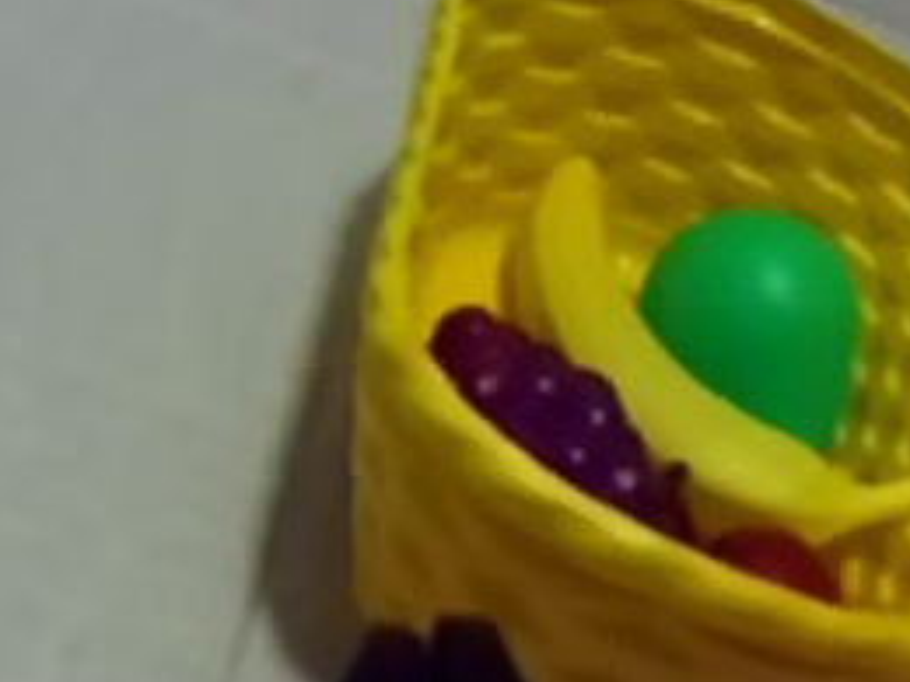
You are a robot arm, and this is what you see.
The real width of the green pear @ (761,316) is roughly 64 millimetres.
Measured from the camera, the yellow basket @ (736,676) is 238 millimetres away.
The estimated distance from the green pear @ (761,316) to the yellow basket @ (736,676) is 147 millimetres.
